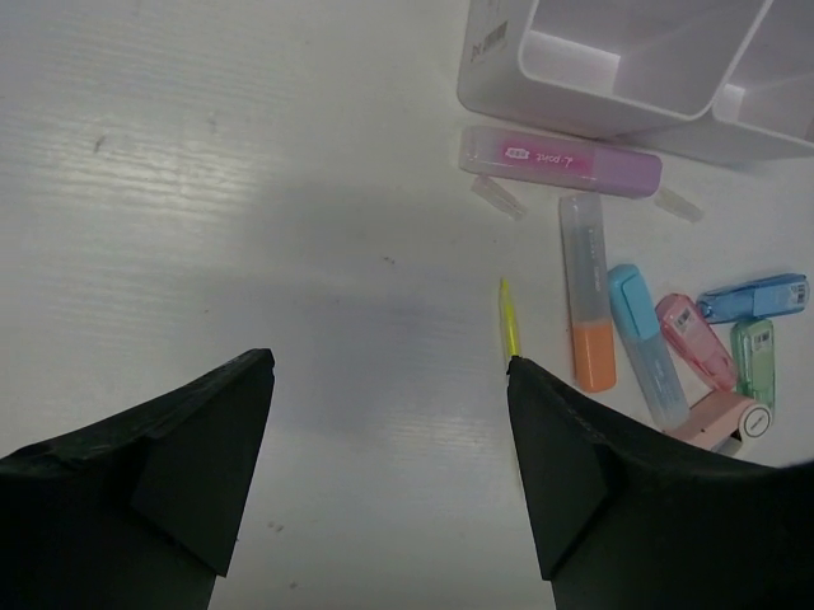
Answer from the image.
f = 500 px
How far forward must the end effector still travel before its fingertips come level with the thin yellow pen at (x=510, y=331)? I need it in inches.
3.6 inches

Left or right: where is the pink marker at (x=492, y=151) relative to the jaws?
right

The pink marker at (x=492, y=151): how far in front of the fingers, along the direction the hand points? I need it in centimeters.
14.3 centimeters

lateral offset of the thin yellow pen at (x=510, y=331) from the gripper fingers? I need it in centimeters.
6.5 centimeters right

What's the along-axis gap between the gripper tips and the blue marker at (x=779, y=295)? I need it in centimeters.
13.4 centimeters

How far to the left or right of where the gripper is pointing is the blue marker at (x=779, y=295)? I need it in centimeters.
25.0 centimeters right

